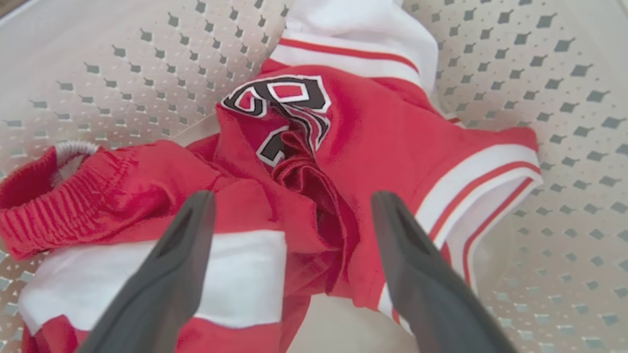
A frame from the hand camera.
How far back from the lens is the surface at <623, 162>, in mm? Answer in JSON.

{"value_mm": 143}

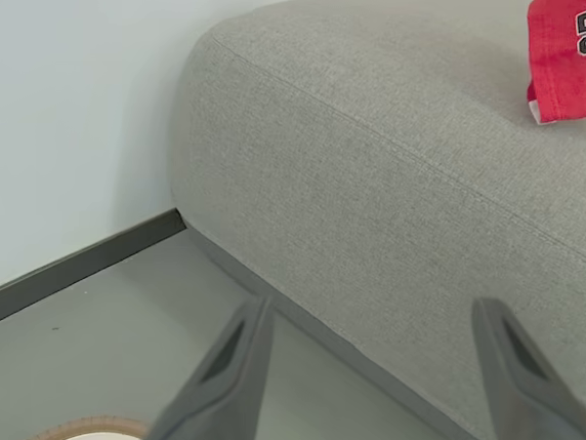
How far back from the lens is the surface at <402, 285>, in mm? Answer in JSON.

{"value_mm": 440}

